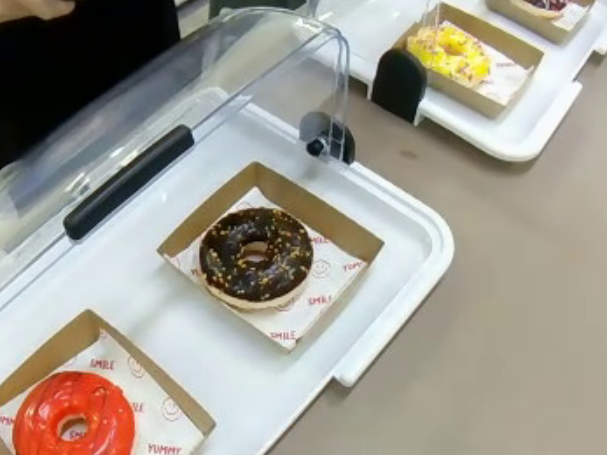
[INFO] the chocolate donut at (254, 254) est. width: 9.0 cm
